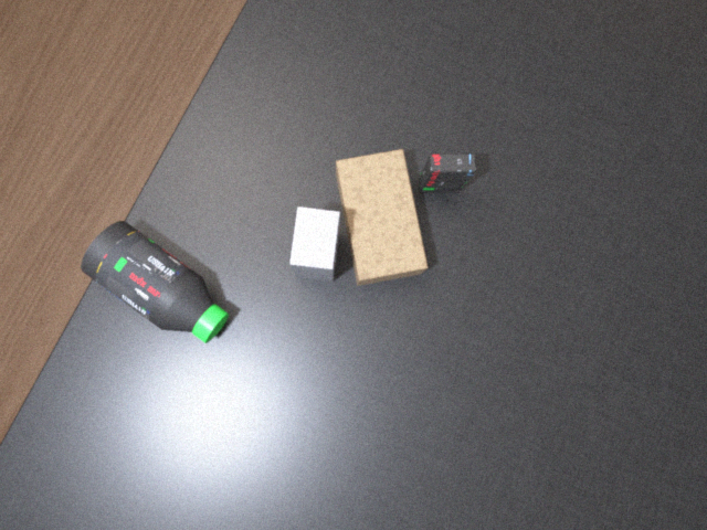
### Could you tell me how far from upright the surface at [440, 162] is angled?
90°.

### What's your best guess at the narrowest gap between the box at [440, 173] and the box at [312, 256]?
8.0cm.

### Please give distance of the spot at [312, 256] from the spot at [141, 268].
13.8cm.

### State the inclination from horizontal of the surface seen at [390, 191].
0°.

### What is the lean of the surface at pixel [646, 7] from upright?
90°.

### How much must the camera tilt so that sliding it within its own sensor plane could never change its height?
8°.

